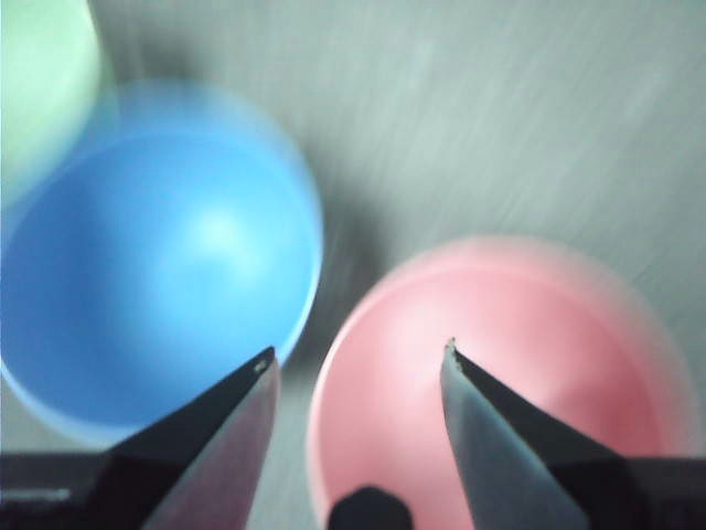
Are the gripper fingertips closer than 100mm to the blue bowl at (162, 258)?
No.
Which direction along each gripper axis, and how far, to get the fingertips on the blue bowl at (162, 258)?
Left by 109mm, down by 24mm, forward by 141mm.
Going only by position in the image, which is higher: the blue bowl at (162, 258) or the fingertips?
The blue bowl at (162, 258).
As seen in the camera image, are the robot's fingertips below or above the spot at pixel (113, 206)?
Below.
